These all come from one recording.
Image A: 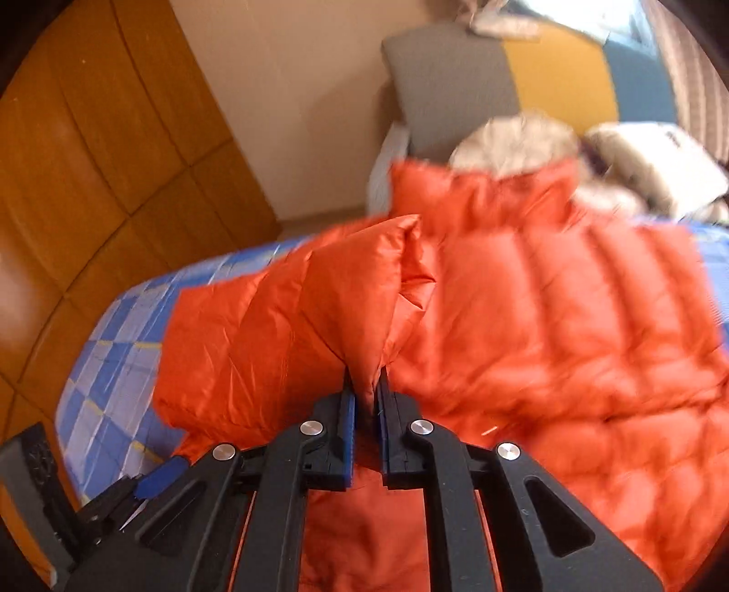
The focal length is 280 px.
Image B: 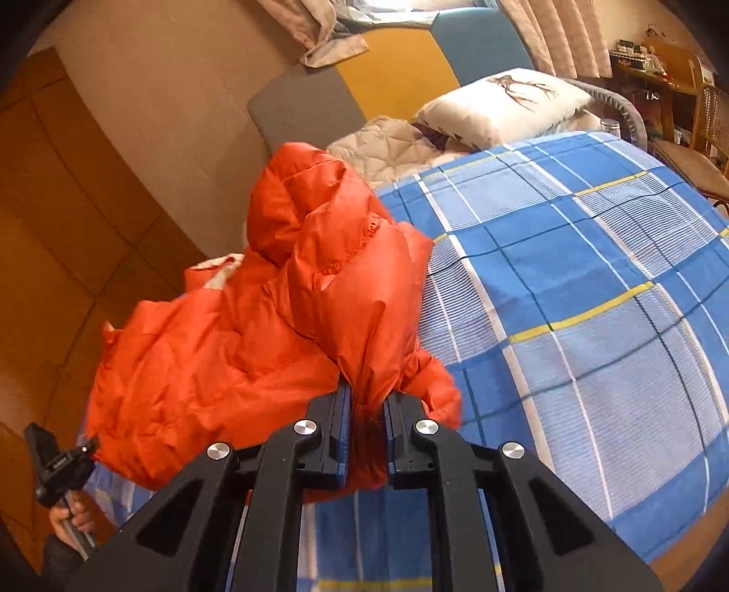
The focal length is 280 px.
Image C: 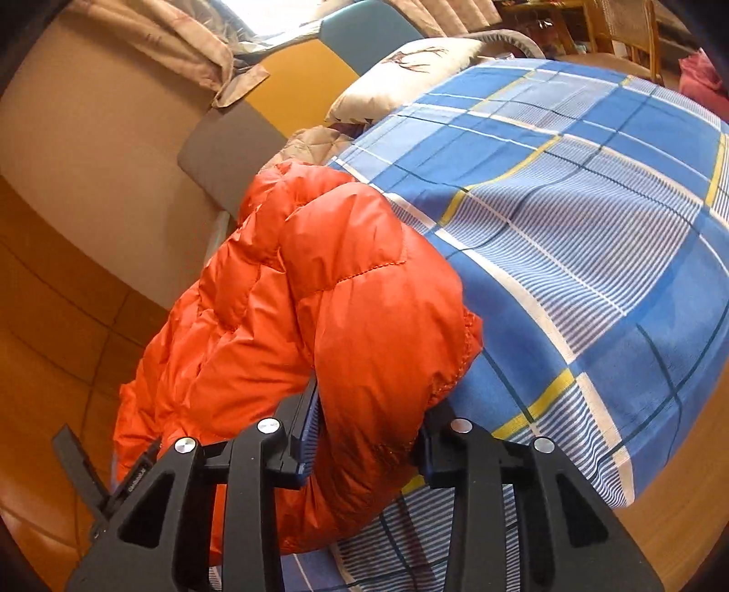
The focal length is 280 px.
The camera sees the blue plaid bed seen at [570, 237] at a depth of 137 mm.
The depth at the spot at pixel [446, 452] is 71 mm.
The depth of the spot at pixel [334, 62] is 758 mm.
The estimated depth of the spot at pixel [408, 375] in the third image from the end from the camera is 171 mm.
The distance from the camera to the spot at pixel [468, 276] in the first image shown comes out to 200 mm.
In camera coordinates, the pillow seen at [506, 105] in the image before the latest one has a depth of 499 mm.
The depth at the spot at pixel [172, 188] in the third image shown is 1133 mm.
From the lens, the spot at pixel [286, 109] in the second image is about 863 mm away.
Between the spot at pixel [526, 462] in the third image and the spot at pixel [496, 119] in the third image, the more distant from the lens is the spot at pixel [496, 119] in the third image.
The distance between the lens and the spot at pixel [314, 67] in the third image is 756 mm.
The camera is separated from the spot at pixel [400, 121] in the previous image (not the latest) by 744 mm.
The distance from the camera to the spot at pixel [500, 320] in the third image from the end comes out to 171 mm.
